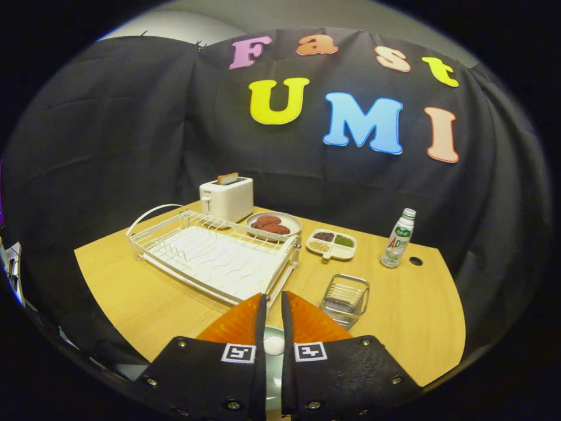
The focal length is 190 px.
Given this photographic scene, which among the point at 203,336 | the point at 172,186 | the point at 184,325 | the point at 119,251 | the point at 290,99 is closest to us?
the point at 203,336

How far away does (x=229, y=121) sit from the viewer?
87.0cm

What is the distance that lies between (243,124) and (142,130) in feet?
1.815

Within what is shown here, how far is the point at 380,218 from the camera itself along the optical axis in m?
0.777

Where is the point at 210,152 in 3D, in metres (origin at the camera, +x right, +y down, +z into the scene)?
(-0.388, -0.370, 0.971)

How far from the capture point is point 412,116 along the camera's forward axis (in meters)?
0.569

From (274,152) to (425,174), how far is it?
27.32 inches

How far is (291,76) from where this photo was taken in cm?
68.8

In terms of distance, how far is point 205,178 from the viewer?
103.5 centimetres

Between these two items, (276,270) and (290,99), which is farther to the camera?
(290,99)

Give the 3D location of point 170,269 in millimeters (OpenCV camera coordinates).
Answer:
(-266, 162, 386)

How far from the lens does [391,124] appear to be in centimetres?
62.4

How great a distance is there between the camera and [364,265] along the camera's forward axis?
494 millimetres

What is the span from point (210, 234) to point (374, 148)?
0.735m

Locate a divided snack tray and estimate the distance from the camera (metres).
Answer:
[332,243], 0.589 metres

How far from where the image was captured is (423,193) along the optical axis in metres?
0.659

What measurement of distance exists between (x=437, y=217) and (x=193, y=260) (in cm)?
97.9

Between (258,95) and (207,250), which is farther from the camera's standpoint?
(258,95)
